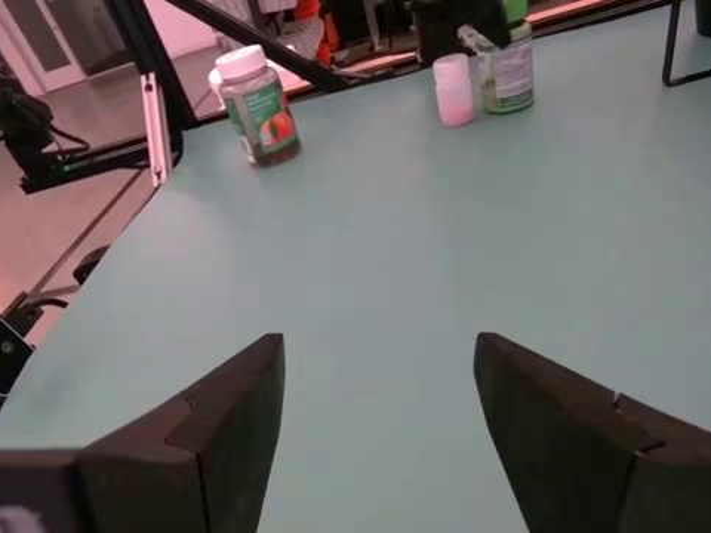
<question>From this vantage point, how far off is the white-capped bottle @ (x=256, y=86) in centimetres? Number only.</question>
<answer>47.8</answer>
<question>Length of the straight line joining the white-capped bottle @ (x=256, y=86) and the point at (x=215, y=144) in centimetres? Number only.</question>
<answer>17.4</answer>
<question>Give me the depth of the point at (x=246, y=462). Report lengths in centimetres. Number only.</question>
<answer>7.5</answer>
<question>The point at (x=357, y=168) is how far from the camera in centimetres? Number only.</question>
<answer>46.1</answer>
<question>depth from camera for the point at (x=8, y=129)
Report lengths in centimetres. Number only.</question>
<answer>63.6</answer>
